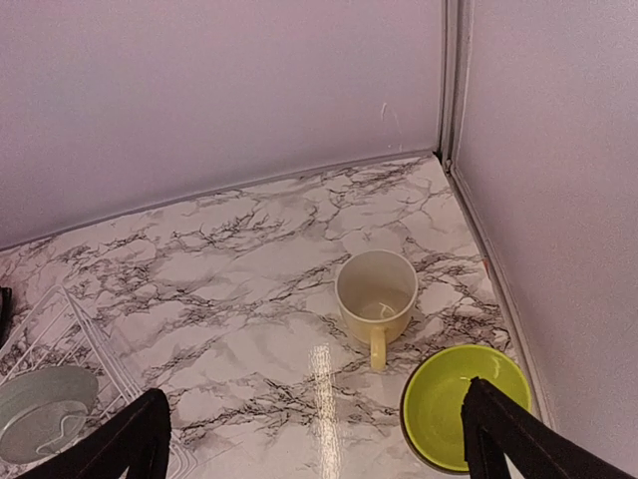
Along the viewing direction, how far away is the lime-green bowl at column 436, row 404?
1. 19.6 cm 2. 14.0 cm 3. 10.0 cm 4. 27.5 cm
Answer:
4
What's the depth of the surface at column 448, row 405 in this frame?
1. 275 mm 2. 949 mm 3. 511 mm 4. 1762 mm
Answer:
1
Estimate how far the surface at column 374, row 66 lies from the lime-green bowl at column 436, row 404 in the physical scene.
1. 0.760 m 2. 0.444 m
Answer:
2
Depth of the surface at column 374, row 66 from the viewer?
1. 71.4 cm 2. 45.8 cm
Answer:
2
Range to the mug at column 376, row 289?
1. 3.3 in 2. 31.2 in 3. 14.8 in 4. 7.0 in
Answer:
3
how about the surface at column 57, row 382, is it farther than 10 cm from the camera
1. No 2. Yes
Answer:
2
